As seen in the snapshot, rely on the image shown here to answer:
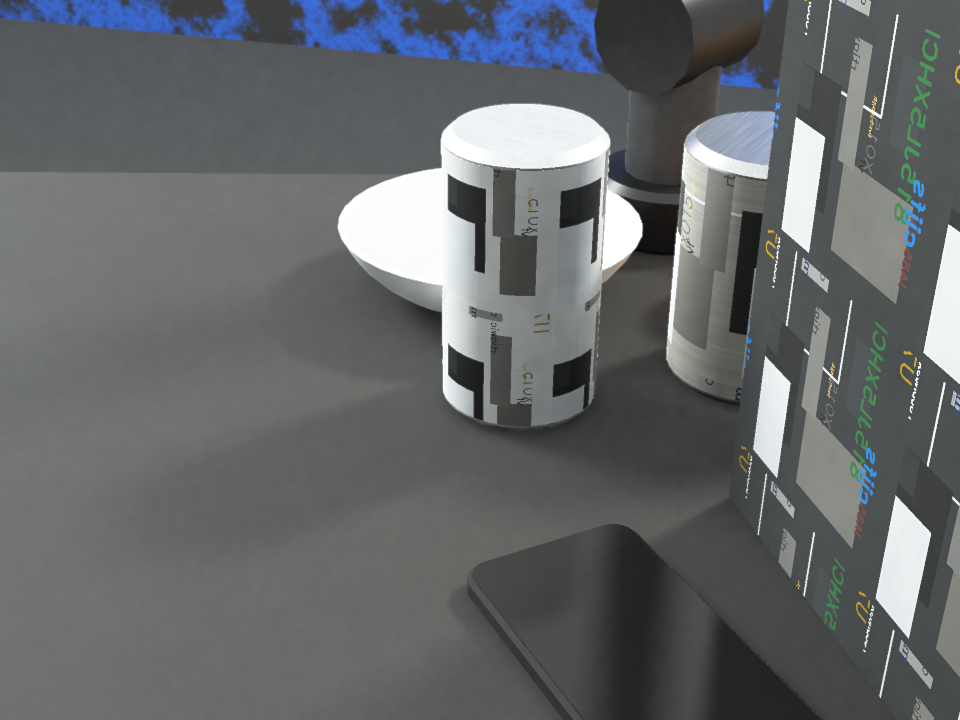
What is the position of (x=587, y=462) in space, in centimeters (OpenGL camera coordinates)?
(4.3, -4.1, -54.6)

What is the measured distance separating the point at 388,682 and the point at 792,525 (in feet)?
0.496

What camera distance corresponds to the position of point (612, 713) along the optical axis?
412mm

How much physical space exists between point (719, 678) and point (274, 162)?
237.6cm

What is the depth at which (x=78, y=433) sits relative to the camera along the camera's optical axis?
22.08 inches

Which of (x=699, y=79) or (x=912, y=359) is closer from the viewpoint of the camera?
(x=912, y=359)

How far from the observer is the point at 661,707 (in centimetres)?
41.4

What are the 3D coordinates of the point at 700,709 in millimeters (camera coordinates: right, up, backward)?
(67, -107, -413)

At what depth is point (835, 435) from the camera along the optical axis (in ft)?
1.431

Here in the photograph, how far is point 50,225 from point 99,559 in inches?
12.25

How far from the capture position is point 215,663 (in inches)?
17.37

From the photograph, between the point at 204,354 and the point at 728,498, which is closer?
the point at 728,498

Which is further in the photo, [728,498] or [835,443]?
[728,498]

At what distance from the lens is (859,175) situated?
402mm

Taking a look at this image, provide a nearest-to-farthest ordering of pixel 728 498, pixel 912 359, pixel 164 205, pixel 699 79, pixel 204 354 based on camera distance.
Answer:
pixel 912 359, pixel 728 498, pixel 204 354, pixel 699 79, pixel 164 205

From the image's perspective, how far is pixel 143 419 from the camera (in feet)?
1.873

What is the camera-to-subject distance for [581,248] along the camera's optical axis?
20.84 inches

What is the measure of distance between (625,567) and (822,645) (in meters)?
0.071

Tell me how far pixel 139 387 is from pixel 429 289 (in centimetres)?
13.5

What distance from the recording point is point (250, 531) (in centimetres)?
50.3

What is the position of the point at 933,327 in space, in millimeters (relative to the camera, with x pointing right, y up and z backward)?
(125, 9, -375)

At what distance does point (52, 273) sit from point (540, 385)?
0.286 metres

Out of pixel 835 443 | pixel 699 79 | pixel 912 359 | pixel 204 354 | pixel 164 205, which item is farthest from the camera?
pixel 164 205
